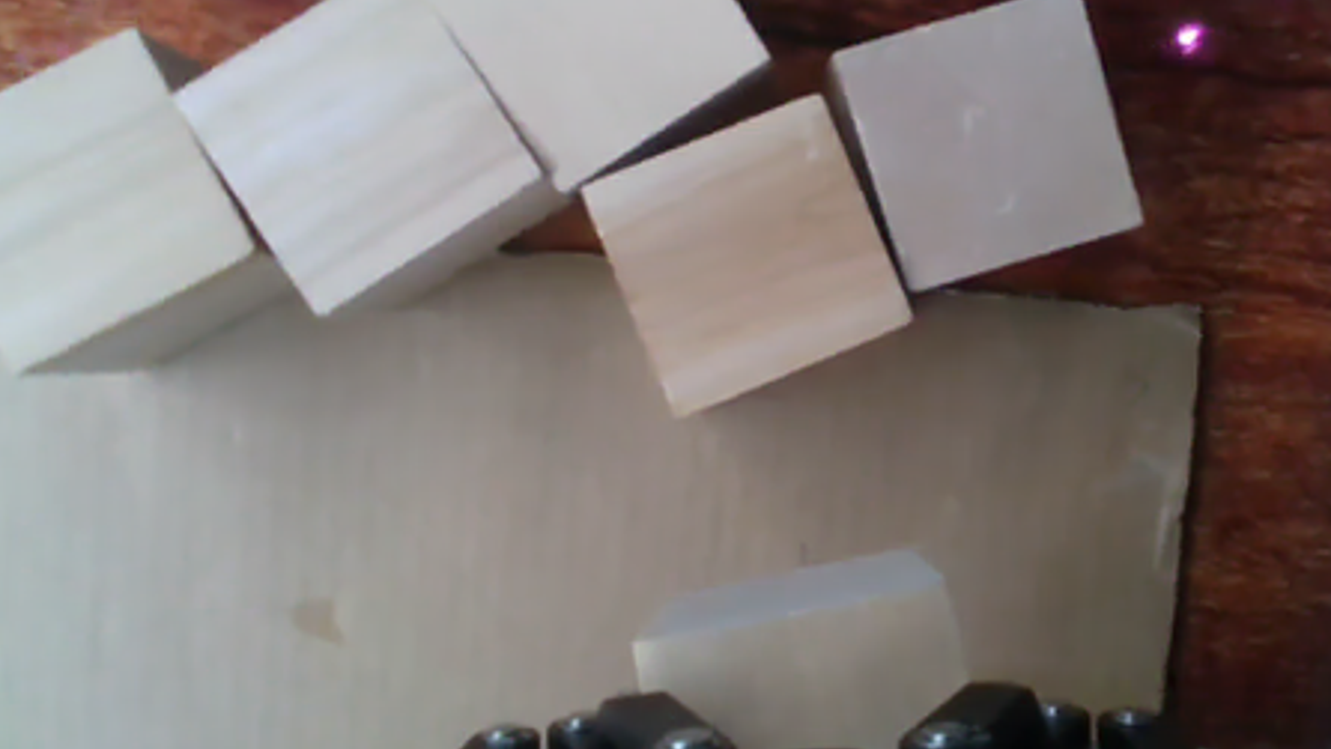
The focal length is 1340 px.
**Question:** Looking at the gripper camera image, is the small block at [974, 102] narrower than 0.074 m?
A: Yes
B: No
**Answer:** A

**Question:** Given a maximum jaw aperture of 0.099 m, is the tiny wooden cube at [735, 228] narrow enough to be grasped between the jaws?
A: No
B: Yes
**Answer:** B

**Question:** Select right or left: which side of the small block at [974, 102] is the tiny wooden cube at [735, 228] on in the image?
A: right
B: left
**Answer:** B

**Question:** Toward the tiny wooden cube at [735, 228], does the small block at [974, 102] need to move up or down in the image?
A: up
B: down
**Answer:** B

